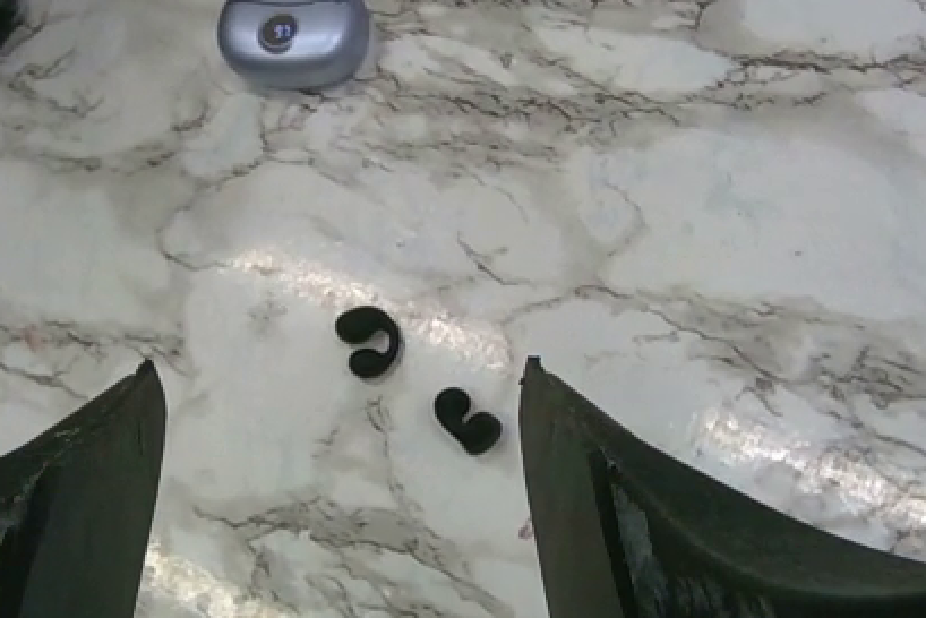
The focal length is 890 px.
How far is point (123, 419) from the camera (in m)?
0.127
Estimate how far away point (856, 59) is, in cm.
32.8
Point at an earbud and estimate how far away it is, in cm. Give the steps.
Pixel: (361, 322)
Endpoints: (360, 309), (384, 374)
Apparent size = sqrt((384 - 360)^2 + (374 - 309)^2) = 69 px
Real size: about 2.7 cm
Depth = focal length * real size / apparent size = 890 * 2.7 / 69 = 34.8 cm
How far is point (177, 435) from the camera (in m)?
0.352
